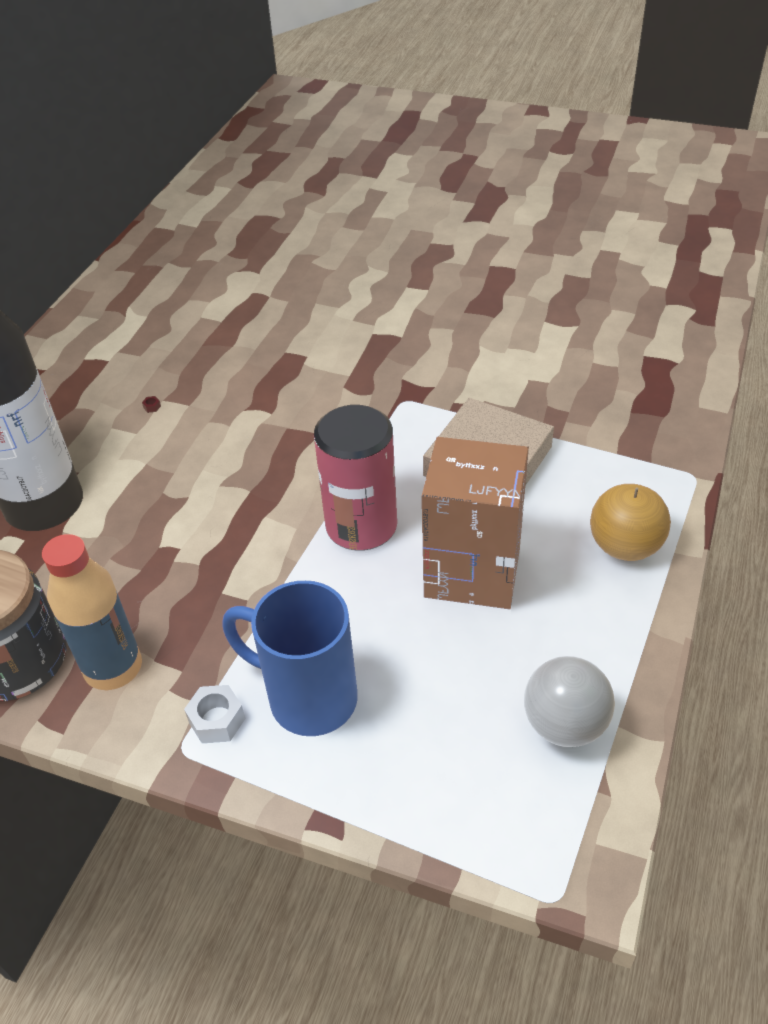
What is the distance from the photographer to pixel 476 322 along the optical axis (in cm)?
112.0

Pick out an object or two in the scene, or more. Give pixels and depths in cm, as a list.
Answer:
- nut (209, 702): 78.3 cm
- mug (301, 680): 71.3 cm

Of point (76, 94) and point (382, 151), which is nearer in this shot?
point (76, 94)

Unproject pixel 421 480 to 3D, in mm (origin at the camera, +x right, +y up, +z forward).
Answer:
(36, 30, 953)

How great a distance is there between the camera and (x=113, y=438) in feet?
3.326

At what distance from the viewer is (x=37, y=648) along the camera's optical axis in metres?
0.781

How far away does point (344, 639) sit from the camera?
0.711 m

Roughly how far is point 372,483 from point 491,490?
0.115 metres

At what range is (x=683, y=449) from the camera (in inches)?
38.13

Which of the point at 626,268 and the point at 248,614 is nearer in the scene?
the point at 248,614

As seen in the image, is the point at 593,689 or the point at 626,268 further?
the point at 626,268

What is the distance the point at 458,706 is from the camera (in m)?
0.783

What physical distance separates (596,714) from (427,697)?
5.51 inches

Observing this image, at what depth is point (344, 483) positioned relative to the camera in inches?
32.67

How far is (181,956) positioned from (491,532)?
101.3 centimetres

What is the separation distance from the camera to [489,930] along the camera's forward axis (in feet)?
4.834

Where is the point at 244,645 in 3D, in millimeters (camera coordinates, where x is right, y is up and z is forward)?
(-110, -105, 784)

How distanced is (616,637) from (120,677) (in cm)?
40.4
